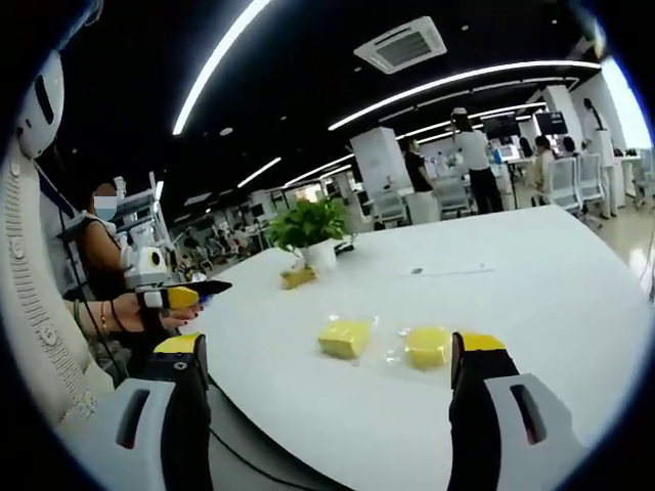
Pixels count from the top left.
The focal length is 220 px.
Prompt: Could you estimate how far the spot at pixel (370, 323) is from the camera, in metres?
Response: Maybe 0.472 metres.

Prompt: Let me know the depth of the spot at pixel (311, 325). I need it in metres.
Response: Approximately 0.543 metres.

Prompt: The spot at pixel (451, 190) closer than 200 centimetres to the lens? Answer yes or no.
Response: No.

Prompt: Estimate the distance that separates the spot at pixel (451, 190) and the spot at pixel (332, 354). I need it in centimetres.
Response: Somewhere around 326.4 centimetres.

